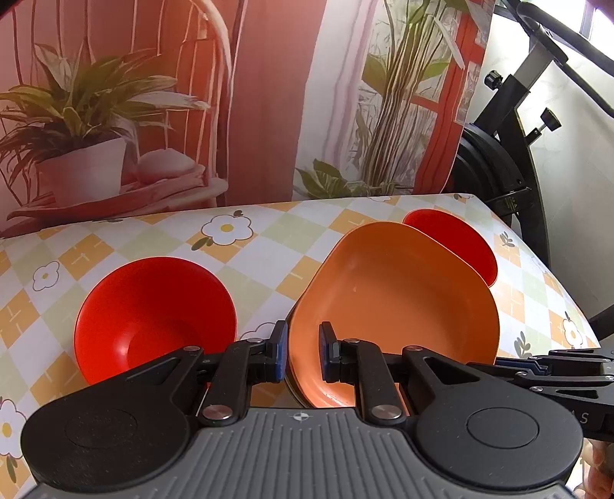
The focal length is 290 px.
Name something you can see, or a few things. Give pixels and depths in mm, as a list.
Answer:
- black exercise bike (499, 153): 550 mm
- orange plate (392, 299): 211 mm
- flower-patterned table (269, 245): 306 mm

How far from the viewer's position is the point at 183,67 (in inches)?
10.81

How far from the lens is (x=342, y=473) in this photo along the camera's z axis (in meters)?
0.042

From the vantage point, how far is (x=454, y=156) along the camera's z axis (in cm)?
57.7

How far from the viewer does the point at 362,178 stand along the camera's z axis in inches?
21.40

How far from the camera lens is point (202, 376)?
0.286ft

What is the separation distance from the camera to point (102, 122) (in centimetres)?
27.3

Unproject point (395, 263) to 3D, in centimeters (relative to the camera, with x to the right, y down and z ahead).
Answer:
(7.3, 0.3, 21.5)

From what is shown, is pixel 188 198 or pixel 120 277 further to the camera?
pixel 188 198

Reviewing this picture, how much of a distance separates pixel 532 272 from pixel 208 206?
21.20 inches

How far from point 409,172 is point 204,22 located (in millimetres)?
496

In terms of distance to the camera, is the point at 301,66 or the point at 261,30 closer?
the point at 261,30

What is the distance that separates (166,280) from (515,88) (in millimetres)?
790

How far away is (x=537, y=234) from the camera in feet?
1.728

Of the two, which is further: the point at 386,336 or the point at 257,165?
the point at 257,165

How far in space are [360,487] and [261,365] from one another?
65 mm

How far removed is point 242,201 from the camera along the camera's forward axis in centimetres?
47.9

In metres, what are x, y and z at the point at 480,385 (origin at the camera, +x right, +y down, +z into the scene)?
(0.050, 0.035, 0.063)
